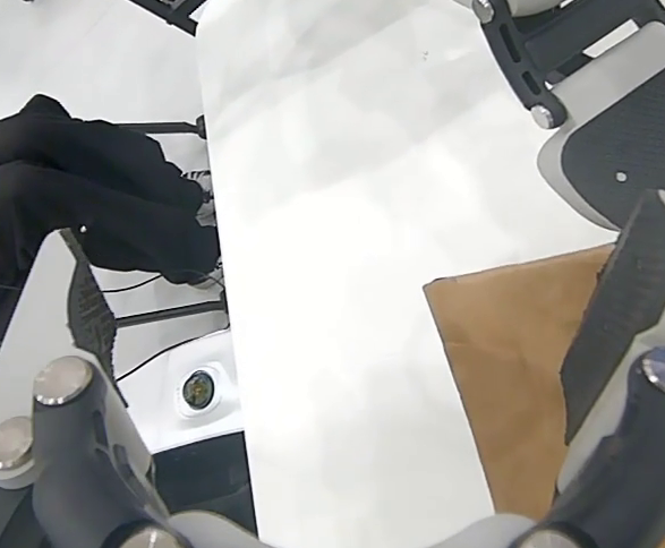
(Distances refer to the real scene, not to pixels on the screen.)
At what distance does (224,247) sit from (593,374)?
31.5cm

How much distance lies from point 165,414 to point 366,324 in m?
0.50

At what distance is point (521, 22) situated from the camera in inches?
5.43

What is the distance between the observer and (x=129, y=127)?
3.745 ft

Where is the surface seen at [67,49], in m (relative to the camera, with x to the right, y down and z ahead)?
(-0.879, -0.716, 1.735)

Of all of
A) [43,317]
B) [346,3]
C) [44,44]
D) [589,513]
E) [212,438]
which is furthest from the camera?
[44,44]

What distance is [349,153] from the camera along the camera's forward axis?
1.053 ft

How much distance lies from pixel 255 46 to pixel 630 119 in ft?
1.02

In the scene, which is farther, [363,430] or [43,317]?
[363,430]

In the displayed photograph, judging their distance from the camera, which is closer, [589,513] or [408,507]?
[589,513]

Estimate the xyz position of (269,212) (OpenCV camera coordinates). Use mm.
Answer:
(-42, -37, 356)

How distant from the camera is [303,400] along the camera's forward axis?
322 mm

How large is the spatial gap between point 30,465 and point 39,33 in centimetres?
221.6

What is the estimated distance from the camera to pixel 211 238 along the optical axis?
1052 mm

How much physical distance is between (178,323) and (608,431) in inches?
46.06

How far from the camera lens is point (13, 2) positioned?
2.04 m

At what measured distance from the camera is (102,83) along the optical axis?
1.59 meters

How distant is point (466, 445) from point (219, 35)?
1.111ft

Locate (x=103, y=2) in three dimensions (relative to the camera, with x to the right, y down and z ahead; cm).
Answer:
(-75.6, -85.7, 168.5)

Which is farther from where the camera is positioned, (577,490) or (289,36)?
(289,36)

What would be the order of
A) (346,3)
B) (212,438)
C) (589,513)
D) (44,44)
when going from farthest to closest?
(44,44) > (212,438) > (346,3) > (589,513)

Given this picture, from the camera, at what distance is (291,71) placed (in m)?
0.36

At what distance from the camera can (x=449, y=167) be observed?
279mm
